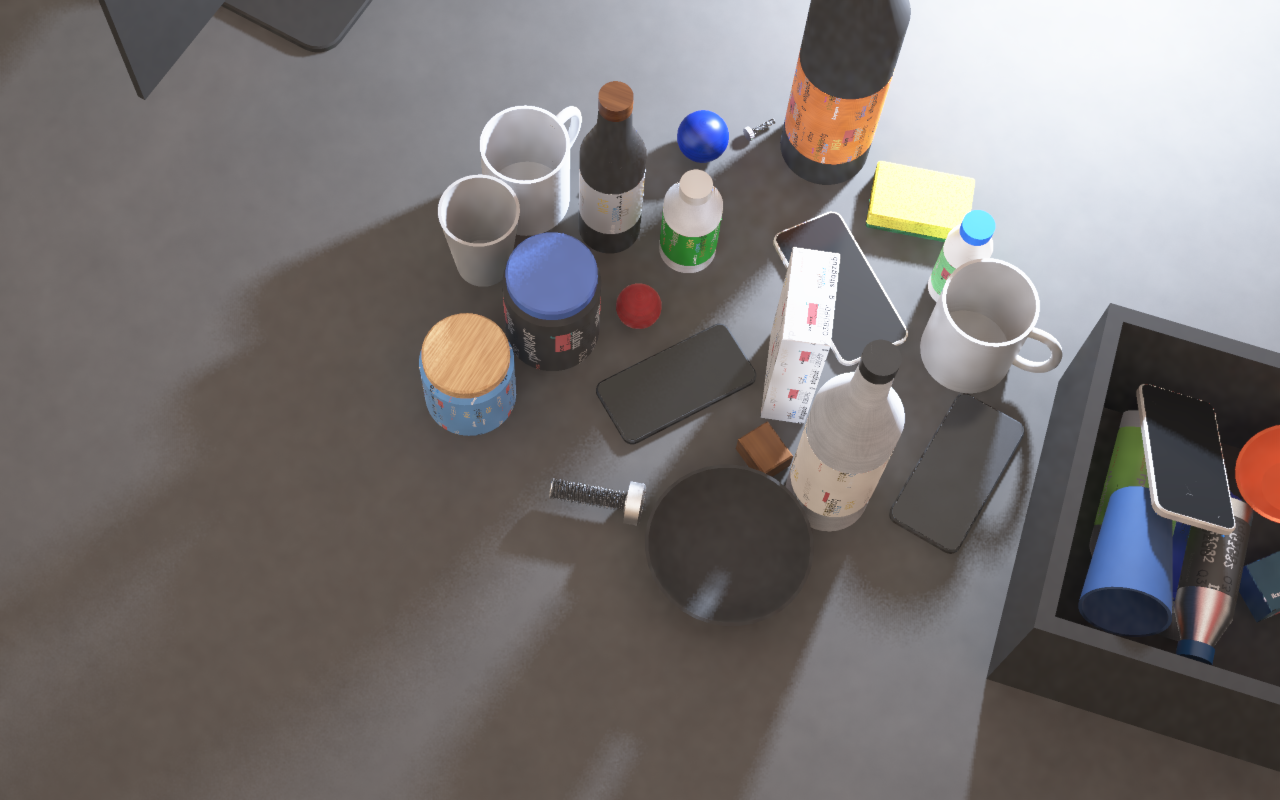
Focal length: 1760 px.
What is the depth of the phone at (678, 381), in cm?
166.5
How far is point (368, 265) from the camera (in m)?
1.67
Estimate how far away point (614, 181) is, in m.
1.56
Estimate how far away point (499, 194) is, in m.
1.61
